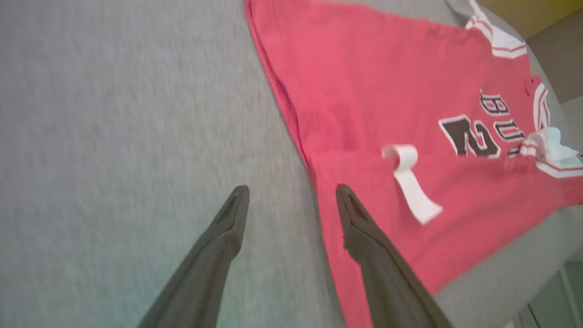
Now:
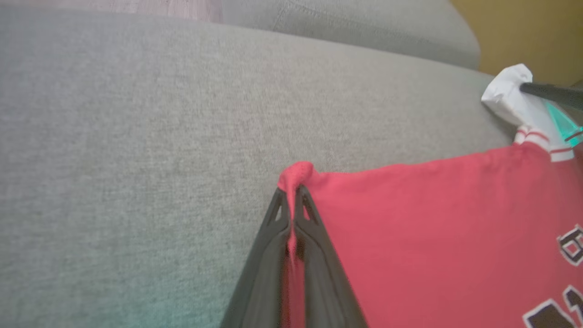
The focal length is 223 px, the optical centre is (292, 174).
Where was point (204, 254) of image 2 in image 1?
[223, 27]
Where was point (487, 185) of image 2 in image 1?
[429, 46]
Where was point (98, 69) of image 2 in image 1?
out of view
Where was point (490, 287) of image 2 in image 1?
[416, 98]
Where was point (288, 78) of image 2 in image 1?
out of view
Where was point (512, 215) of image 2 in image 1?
[444, 68]
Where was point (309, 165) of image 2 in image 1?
out of view
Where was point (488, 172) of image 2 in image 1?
[433, 40]
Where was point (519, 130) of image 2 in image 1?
[470, 19]
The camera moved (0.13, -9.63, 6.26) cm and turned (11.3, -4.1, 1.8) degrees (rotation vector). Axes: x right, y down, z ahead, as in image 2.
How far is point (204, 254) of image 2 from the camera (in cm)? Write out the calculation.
Match in image 1: (223, 27)
Lens distortion: small
With the camera's turn undone = (223, 27) rotated by (-11.3, 4.1, -1.8) degrees = (243, 87)
Disparity in y = 87 - 254 = -167 px
Pixels from centre = 87 - 174 = -87 px
Depth = (focal length · move down - pixels from centre · move ahead) / disparity = (223 · (-9.63) - (-87) · 6.26) / (-167) = (-2147.49 - (-544.62)) / (-167) = -1602.87 / (-167) = 9.6 cm
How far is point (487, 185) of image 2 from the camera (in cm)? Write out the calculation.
Match in image 1: (429, 46)
Lens distortion: too large to triangulate
Depth by eye ≈ 16.4 cm
